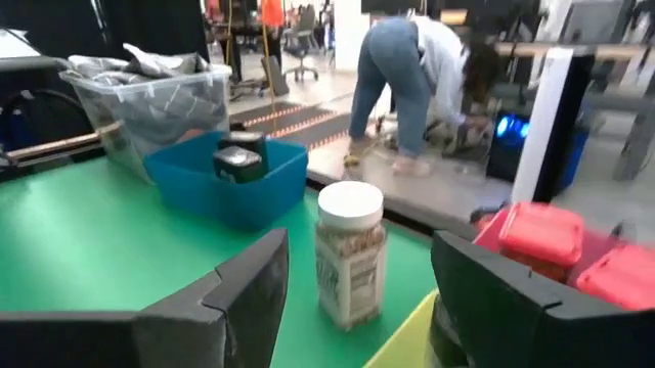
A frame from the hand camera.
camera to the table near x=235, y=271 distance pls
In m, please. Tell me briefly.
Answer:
Depth: 0.07 meters.
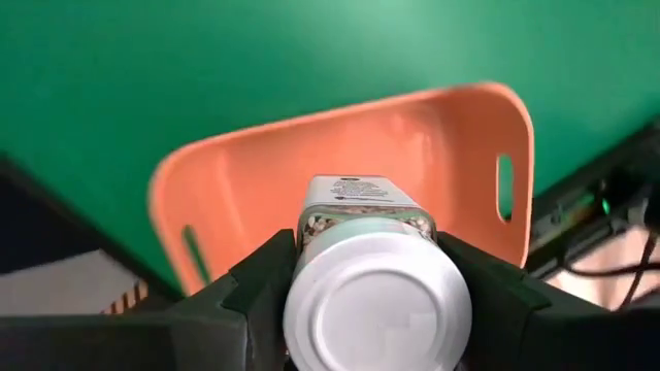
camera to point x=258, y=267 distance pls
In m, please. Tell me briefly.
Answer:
Depth: 0.08 meters.
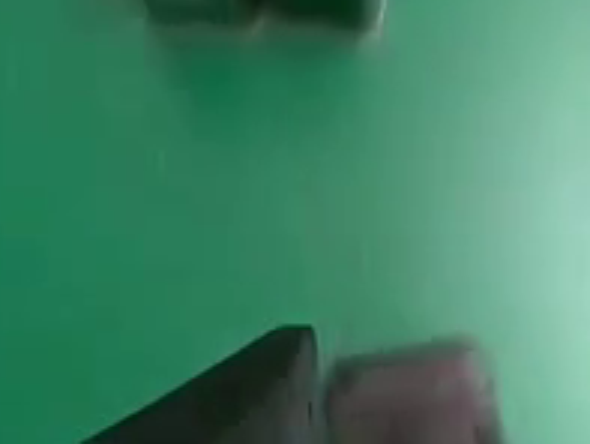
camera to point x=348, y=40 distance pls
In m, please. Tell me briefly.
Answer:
Depth: 0.27 meters.
